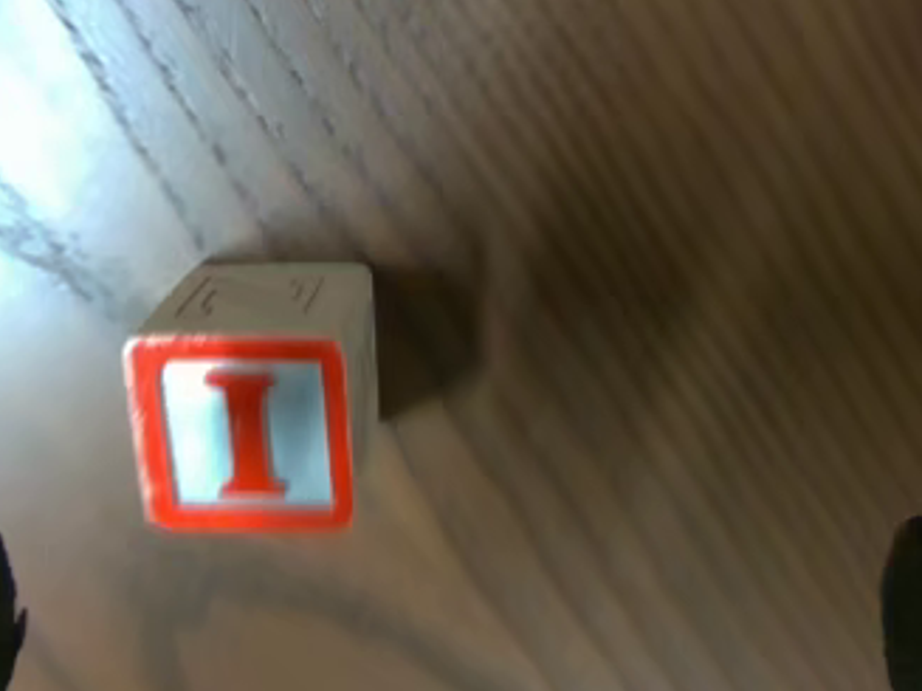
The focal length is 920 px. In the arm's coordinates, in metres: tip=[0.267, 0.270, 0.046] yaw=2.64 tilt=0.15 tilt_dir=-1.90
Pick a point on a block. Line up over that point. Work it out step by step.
Block: at (252, 376)
Going straight down, the gripper lands at: (444, 370)
Gap right in the picture ≈ -0.025 m
Gap up in the picture ≈ 0.012 m
Picture right, in the arm's axes = (cos(yaw), sin(yaw)) = (cos(2.64), sin(2.64)) = (-0.877, 0.481)
Picture up, in the arm's axes = (-sin(yaw), cos(yaw)) = (-0.481, -0.877)
Move = gap right * picture right + gap up * picture up = -0.025 * (-0.877, 0.481) + 0.012 * (-0.481, -0.877) = (0.016, -0.023) m
New position = tip + move = (0.267, 0.270) + (0.016, -0.023) = (0.283, 0.247) m
Distance to move = sqrt(0.016^2 + (-0.023)^2) = 0.028 m
Already lined up (within 0.02 m)? 0.028 >= 0.02, so no
